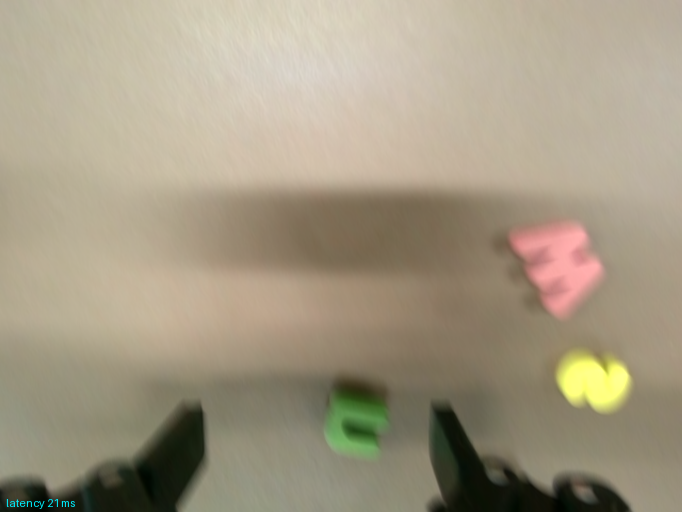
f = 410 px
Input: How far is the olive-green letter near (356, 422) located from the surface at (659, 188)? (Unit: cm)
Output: Approximately 14.6 centimetres.
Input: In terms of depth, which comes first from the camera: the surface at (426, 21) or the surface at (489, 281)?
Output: The surface at (426, 21).
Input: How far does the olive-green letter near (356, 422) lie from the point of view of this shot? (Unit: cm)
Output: Approximately 17.0 centimetres.
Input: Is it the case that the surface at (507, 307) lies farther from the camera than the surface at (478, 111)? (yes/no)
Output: Yes.
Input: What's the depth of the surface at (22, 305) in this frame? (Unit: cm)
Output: Approximately 16.3 centimetres.
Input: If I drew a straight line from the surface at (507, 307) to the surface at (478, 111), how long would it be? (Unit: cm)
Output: Approximately 7.6 centimetres.
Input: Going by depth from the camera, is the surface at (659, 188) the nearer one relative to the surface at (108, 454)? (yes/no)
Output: Yes.
